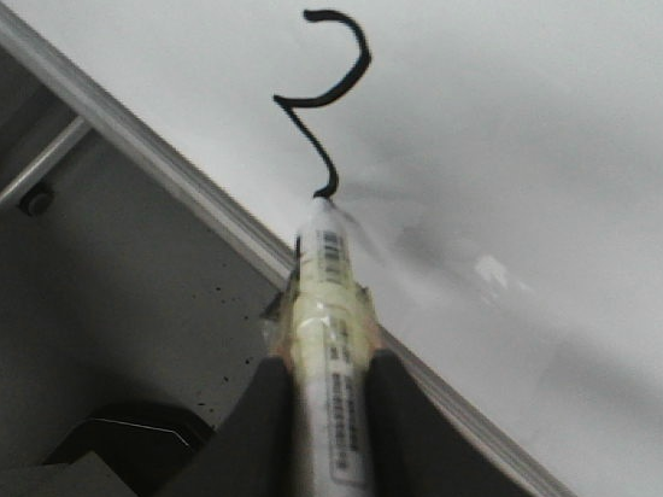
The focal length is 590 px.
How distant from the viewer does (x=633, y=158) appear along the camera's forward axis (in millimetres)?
119

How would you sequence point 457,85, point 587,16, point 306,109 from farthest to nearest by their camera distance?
1. point 306,109
2. point 457,85
3. point 587,16

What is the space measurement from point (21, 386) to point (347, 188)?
1108mm

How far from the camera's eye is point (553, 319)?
152 millimetres

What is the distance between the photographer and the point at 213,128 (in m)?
0.201

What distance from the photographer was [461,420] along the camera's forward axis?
0.193 metres

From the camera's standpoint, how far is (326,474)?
92mm

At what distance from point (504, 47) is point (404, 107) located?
1.21 inches

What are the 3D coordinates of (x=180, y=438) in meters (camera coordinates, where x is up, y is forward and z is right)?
(-0.298, 0.939, -0.238)

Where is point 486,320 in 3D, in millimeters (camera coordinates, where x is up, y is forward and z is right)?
(-20, 167, 44)

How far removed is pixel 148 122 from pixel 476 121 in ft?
0.445

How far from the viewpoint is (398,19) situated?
5.36 inches

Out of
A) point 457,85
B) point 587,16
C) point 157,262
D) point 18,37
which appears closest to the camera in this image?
point 587,16

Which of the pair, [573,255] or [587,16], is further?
[573,255]

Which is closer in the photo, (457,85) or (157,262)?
(457,85)

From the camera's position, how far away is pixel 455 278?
0.166 metres

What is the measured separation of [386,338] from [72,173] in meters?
1.119

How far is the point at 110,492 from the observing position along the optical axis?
31.80 inches

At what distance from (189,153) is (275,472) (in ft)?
0.511

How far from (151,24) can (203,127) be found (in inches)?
1.42

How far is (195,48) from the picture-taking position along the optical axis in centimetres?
18.5

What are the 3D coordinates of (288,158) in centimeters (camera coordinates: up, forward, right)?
(2.8, 18.5, -1.3)
